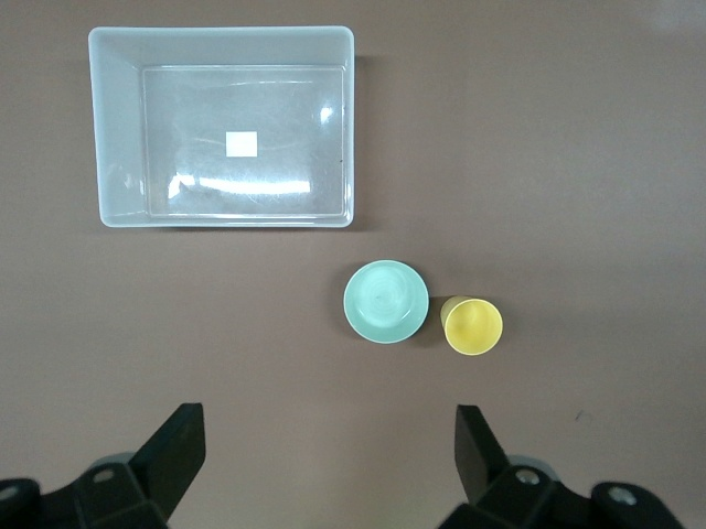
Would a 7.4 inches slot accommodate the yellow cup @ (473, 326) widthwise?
Yes.
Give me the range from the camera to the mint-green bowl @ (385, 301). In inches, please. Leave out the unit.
25.4
